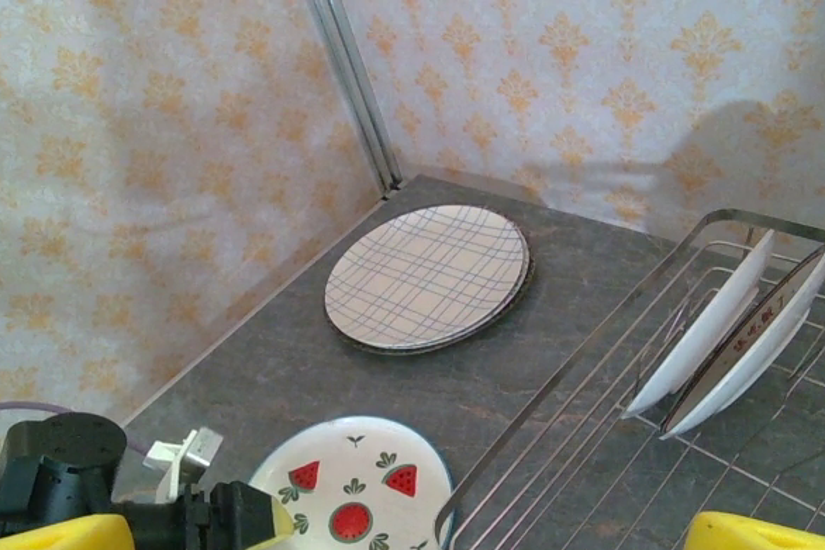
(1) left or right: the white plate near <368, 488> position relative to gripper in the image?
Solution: left
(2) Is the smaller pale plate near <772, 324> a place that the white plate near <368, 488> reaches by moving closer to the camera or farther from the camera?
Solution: closer
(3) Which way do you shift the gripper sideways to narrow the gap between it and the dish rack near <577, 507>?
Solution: right
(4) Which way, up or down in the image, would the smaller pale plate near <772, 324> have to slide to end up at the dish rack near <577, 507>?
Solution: down
